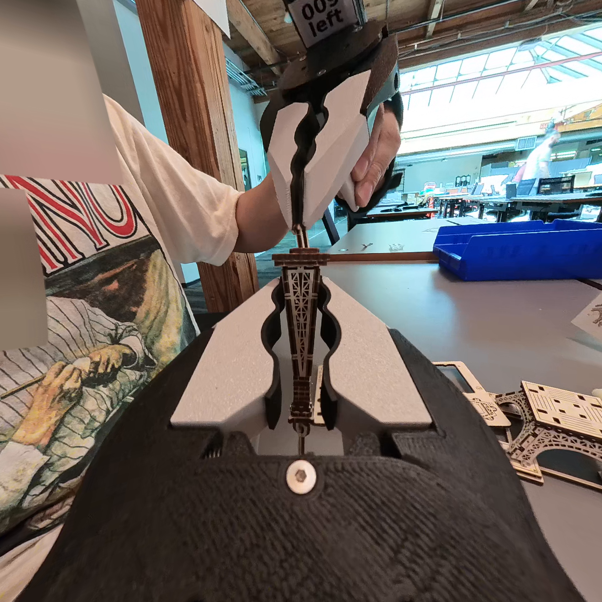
Estimate, in the real 3D scene, the distance from point (x=386, y=120) to point (x=474, y=364).
1) 0.15 metres 2) 0.28 metres
Answer: 2) 0.28 metres
Is point (x=255, y=369) nearer to the camera than point (x=292, y=215), or the other way round?
1) point (x=255, y=369) 2) point (x=292, y=215)
Answer: 1) point (x=255, y=369)
hey which is further back, point (x=55, y=273) or point (x=474, y=364)
1) point (x=55, y=273) 2) point (x=474, y=364)
Answer: 2) point (x=474, y=364)
